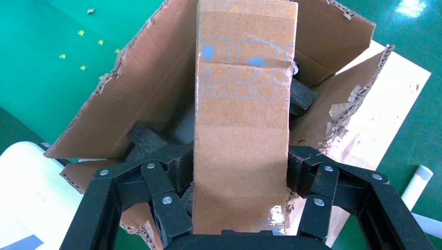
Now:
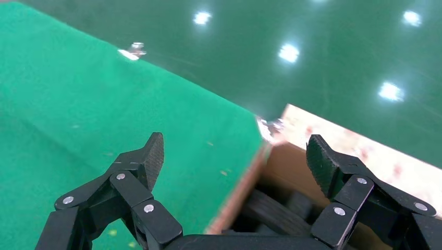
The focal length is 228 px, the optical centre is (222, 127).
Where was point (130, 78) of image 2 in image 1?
out of view
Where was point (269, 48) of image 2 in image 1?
out of view
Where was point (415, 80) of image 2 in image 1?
out of view
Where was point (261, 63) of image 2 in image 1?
out of view
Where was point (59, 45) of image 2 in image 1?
out of view
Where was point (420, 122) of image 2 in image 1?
out of view
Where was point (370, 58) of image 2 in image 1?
out of view
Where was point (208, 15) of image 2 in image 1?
out of view
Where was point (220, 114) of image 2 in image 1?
out of view
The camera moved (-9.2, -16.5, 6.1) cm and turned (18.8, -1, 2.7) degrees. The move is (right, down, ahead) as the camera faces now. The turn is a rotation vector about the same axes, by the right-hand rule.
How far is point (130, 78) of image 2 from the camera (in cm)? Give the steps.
Match in image 1: out of view, so can't triangulate
Estimated depth ≈ 68.4 cm
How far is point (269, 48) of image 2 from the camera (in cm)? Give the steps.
Match in image 1: out of view, so can't triangulate
Estimated depth ≈ 67.8 cm
